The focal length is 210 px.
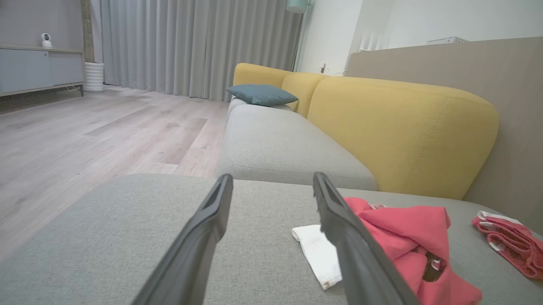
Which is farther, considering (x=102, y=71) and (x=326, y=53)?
(x=102, y=71)

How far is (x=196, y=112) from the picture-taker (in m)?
2.534

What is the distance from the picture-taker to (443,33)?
1198 mm

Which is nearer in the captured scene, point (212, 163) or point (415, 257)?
point (415, 257)

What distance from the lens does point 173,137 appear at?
162.4cm

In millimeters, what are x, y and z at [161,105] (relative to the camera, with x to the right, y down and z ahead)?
(-1387, -714, 2575)

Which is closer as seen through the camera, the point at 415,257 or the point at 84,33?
the point at 415,257

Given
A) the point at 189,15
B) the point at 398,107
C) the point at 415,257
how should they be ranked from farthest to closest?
the point at 189,15 → the point at 398,107 → the point at 415,257

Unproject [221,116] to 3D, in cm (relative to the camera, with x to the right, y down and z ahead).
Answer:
(-62.1, -56.7, 256.6)

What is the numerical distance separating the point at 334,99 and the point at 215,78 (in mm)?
2746

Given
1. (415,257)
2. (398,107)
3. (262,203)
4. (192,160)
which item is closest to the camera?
(415,257)

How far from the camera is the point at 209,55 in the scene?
3.286m

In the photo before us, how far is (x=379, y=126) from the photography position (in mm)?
824

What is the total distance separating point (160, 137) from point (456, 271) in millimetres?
1743

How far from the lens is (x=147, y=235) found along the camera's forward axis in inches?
10.98

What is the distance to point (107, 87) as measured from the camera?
3009 mm

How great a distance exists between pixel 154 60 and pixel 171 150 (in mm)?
2633

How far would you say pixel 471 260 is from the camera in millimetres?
329

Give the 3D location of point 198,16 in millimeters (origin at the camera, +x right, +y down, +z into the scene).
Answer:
(-1108, -2201, 3051)

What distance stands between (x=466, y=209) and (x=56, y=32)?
374.1 centimetres

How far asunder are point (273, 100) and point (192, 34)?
2.399 m

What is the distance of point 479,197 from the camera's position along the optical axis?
0.714 meters

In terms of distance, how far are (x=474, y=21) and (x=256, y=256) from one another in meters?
1.583
